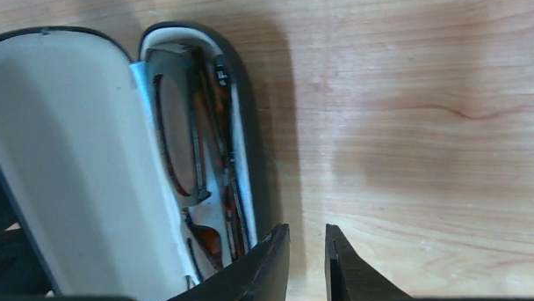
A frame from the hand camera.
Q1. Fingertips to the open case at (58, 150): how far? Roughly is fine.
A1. ~10 centimeters

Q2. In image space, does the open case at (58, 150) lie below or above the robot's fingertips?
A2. above

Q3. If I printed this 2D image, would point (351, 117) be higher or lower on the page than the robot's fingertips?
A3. higher

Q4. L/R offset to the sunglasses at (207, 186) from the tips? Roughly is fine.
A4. 4 centimeters left

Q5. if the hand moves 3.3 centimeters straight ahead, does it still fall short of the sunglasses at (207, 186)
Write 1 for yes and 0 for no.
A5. 0

